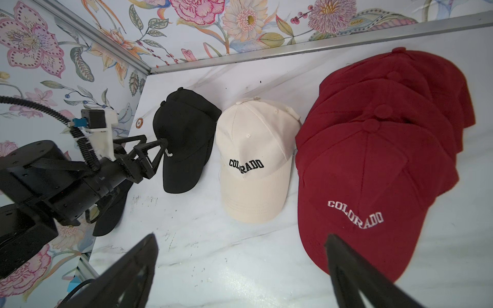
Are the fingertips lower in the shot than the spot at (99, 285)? No.
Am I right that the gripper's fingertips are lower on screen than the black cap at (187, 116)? Yes.
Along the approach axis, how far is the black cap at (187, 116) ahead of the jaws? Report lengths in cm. 37.8 cm.
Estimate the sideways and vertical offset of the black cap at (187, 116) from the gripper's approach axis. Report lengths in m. Left by 0.144 m, down by 0.046 m.
